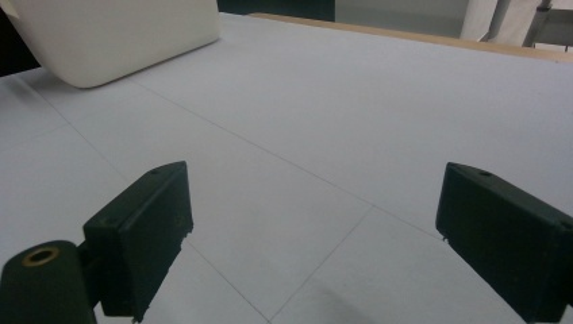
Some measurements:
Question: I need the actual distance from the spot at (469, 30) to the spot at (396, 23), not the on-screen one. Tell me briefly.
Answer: Around 38.9 centimeters.

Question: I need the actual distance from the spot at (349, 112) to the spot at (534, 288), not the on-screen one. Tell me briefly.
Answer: Around 22.4 centimeters.

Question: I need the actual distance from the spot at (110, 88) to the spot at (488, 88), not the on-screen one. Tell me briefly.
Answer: Around 42.5 centimeters.

